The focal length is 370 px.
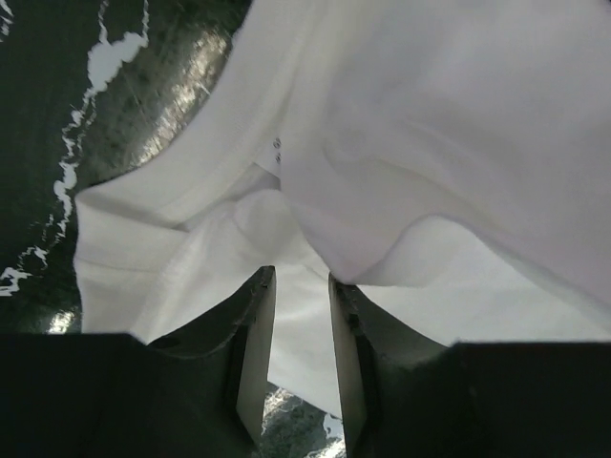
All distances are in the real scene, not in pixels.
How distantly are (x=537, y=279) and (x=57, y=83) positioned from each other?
0.227 metres

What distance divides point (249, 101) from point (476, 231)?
0.375 ft

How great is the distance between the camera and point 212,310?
0.322ft

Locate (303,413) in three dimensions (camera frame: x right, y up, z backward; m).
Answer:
(-0.002, -0.115, -0.235)

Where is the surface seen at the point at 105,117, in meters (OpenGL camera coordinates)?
(-0.080, 0.046, -0.147)

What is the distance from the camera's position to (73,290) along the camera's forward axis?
0.606 feet

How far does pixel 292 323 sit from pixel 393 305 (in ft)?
0.168

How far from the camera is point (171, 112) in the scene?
0.147 m

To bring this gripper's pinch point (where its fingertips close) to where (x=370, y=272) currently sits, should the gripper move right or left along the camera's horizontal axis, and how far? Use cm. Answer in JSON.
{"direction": "right", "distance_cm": 3.1}

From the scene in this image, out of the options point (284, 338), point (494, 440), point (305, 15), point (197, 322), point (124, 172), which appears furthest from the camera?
point (284, 338)

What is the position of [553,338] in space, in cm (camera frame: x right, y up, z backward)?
(13.2, -5.7, -19.7)

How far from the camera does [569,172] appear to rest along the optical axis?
160 millimetres

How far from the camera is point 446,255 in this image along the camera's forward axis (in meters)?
0.173

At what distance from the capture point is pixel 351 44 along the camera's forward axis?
0.134 m

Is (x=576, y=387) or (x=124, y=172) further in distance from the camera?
(x=124, y=172)

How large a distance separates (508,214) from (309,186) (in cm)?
9.0

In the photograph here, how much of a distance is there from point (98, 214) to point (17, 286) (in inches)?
2.72

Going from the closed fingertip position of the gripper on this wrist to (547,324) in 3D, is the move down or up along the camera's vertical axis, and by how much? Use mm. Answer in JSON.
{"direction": "down", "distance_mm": 29}

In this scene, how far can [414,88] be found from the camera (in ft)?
0.463

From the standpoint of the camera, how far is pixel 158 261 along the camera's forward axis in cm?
16.7

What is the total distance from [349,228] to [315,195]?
0.021 m

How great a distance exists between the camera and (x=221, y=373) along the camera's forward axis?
5.6 centimetres

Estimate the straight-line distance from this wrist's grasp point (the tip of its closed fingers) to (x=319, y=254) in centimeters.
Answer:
2.2

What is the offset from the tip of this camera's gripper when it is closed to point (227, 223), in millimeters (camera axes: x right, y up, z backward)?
(-33, 23, -14)

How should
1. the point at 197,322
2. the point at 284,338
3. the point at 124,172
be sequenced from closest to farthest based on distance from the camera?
the point at 197,322, the point at 124,172, the point at 284,338

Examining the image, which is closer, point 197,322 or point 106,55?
point 197,322
